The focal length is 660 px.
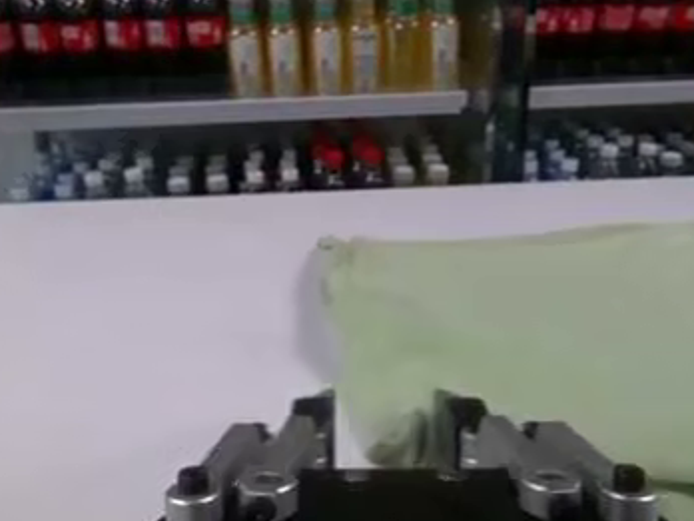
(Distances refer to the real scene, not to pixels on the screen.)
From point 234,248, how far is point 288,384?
0.154 meters

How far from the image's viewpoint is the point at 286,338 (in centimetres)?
34.6

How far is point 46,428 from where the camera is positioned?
28.7 centimetres

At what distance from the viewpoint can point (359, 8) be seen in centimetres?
117.0

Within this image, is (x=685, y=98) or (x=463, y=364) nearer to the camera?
(x=463, y=364)

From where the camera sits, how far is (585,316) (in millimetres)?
360

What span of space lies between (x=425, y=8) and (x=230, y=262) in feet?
3.044

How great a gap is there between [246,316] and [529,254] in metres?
0.185

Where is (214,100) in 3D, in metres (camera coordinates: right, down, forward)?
(-0.238, -0.286, 1.175)

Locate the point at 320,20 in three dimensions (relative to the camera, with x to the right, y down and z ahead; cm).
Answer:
(-4.8, -42.8, 117.2)

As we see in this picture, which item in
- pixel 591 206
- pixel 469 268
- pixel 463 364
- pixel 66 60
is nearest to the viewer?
pixel 463 364

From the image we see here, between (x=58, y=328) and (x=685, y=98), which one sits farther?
(x=685, y=98)

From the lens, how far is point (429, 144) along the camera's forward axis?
140.7 centimetres

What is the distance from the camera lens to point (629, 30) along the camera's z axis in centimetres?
122.9

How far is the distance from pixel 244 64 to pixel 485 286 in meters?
0.910

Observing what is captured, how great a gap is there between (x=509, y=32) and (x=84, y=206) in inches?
32.55

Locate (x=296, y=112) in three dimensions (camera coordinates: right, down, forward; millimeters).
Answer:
(-93, -269, 1200)

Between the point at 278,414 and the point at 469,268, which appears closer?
the point at 278,414

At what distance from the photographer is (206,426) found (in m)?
0.287

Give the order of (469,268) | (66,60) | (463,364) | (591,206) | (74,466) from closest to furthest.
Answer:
(74,466) < (463,364) < (469,268) < (591,206) < (66,60)

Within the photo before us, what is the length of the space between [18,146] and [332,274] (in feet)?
3.792

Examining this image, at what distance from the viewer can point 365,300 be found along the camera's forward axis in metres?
0.371

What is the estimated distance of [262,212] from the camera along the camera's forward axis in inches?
19.65
